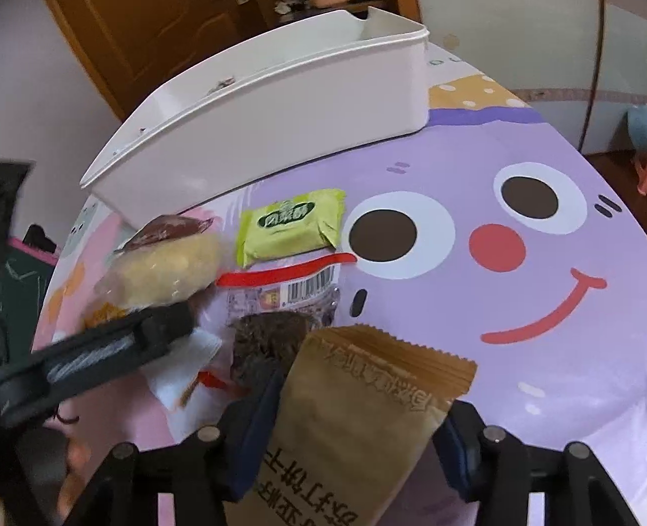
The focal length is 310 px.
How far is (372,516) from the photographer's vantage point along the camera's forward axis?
0.065 meters

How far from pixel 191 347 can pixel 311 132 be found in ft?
0.551

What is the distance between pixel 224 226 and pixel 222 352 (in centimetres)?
10.4

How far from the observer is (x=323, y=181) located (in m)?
0.219

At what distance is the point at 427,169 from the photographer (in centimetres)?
19.6

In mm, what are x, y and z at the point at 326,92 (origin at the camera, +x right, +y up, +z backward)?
(0, 117, -186)

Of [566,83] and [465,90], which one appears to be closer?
[465,90]

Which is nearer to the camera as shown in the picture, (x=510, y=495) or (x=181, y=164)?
(x=510, y=495)

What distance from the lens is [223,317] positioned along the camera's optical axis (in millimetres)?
175

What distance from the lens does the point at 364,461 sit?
7.5 centimetres

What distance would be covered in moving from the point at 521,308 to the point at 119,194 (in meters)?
0.306

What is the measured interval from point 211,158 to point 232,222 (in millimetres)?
55

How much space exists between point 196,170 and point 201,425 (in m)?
0.186

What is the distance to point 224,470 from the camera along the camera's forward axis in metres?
0.062

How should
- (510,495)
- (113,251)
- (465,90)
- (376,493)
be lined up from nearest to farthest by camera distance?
(510,495) → (376,493) → (465,90) → (113,251)

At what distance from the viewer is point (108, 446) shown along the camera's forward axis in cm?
14.9

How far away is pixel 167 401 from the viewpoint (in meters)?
0.143

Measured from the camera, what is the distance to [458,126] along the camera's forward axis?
0.217 m

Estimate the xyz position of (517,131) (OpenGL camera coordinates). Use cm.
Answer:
(15.4, 11.3, -19.7)

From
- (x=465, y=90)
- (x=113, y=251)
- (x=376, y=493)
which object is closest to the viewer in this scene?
(x=376, y=493)

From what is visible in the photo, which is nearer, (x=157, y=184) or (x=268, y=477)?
(x=268, y=477)

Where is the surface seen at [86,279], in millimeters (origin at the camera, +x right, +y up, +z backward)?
(-279, -10, -278)

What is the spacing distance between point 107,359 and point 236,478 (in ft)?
0.233
